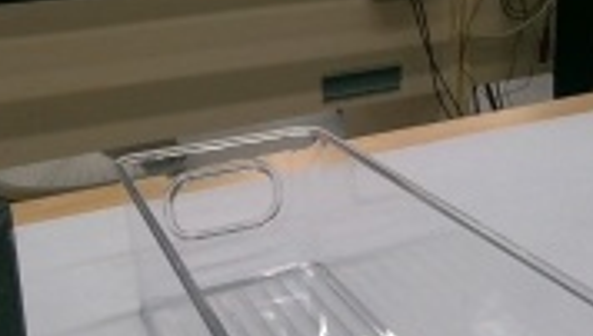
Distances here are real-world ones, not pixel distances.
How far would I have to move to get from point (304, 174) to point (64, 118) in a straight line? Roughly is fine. Around 1.2 metres
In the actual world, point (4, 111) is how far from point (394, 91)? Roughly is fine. Around 0.9 metres
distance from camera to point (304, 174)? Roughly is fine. Around 0.3 metres
